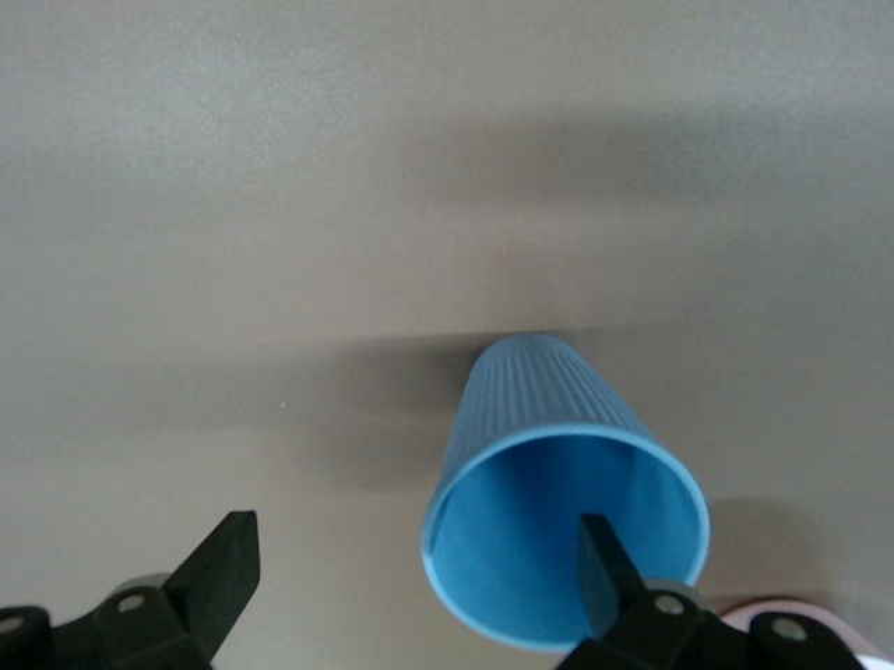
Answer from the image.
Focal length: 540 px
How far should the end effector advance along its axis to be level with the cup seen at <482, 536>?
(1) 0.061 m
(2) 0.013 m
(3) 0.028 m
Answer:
(3) 0.028 m
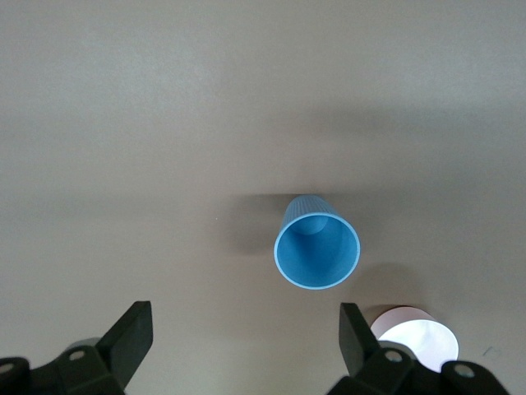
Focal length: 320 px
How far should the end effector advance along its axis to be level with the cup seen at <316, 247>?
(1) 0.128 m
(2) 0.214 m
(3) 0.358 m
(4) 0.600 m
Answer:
(2) 0.214 m
